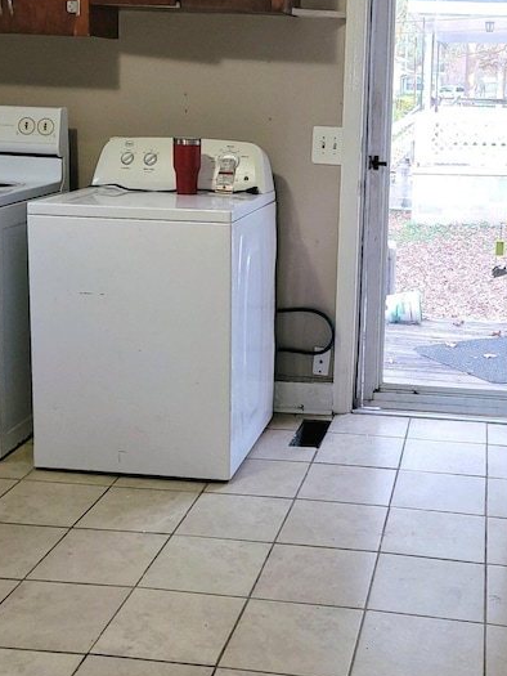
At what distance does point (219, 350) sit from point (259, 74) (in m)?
1.18

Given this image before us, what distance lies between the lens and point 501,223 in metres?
4.02

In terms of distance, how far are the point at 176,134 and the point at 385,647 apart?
7.18 ft

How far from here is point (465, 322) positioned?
424 cm

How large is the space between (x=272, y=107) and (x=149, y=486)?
146 cm

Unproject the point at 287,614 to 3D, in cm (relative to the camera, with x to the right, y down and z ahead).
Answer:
(8, 66, 250)

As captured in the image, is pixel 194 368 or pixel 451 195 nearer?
pixel 194 368

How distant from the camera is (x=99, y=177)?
3734 millimetres

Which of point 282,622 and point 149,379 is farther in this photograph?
point 149,379

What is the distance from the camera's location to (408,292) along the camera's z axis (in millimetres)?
4188

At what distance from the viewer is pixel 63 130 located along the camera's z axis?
12.4 ft

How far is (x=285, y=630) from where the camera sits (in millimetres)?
2427

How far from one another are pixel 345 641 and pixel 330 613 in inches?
5.1

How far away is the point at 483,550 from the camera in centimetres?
284

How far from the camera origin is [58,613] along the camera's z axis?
8.22 feet

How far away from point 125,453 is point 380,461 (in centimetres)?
86

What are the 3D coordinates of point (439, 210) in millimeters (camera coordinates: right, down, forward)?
(742, -508, 4035)

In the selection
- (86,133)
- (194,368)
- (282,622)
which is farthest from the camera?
(86,133)

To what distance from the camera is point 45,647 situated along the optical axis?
7.75 feet

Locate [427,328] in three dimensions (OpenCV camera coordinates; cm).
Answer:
(73, -4, 425)

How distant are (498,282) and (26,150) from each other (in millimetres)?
1934

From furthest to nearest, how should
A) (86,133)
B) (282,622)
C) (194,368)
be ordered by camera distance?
1. (86,133)
2. (194,368)
3. (282,622)

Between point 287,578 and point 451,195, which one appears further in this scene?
point 451,195
